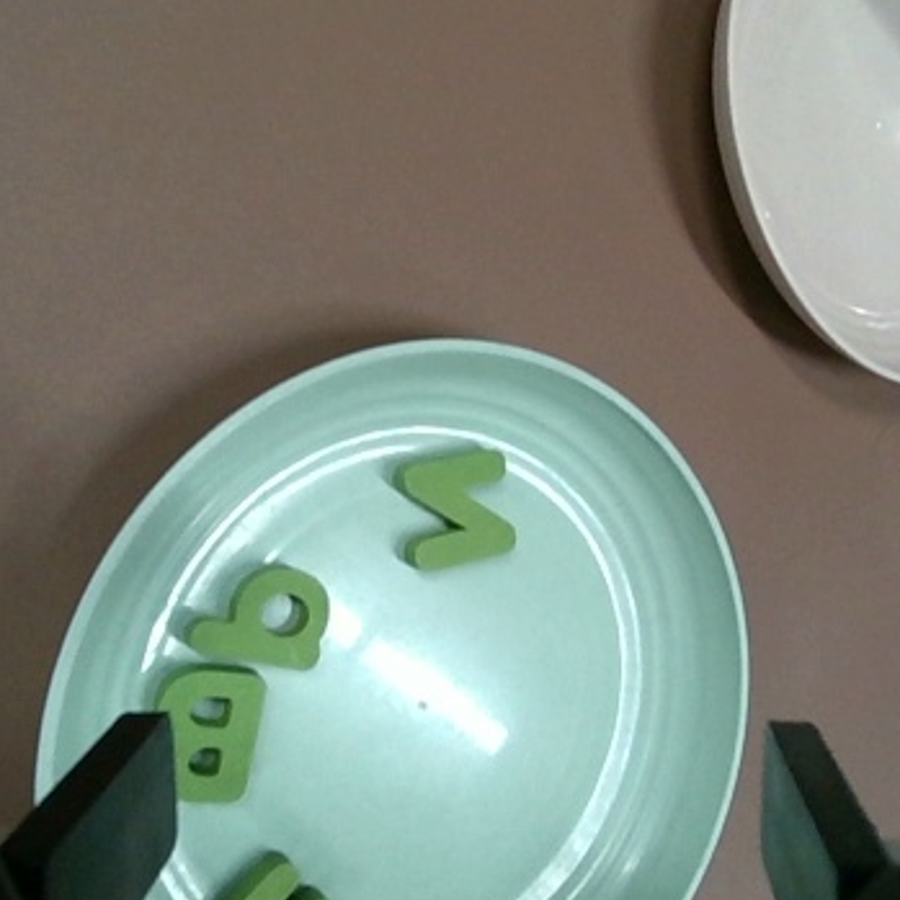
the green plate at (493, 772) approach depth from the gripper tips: 11.9 cm
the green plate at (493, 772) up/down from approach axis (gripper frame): down 5.9 cm
